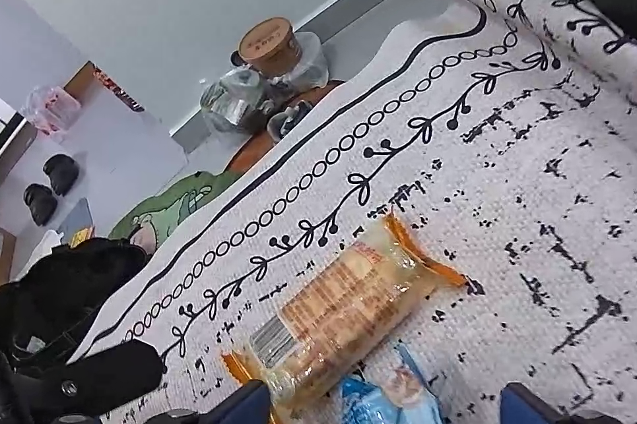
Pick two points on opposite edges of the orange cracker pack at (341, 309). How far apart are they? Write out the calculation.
Actual span: about 4.0 cm
Endpoints: (315, 277), (374, 349)
Apparent span = sqrt((374 - 315)^2 + (349 - 277)^2) = 93 px
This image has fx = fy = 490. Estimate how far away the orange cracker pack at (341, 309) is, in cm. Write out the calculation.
Distance = focal length * actual span / apparent span = 490 * 4.0 / 93 = 21.1 cm
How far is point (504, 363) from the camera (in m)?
0.187
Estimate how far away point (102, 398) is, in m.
0.107
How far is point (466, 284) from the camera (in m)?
0.208
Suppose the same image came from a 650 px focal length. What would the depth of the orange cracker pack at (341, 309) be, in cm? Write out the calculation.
Distance = focal length * actual span / apparent span = 650 * 4.0 / 93 = 28.0 cm
